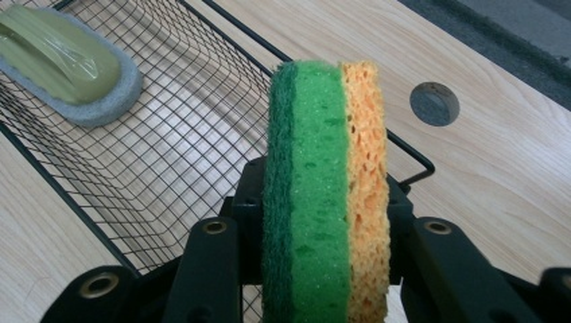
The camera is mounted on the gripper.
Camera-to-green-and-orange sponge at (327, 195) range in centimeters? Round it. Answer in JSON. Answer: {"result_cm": 6}
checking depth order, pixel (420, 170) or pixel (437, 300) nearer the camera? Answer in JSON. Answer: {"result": "pixel (437, 300)"}
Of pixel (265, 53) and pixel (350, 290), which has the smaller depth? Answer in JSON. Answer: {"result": "pixel (350, 290)"}
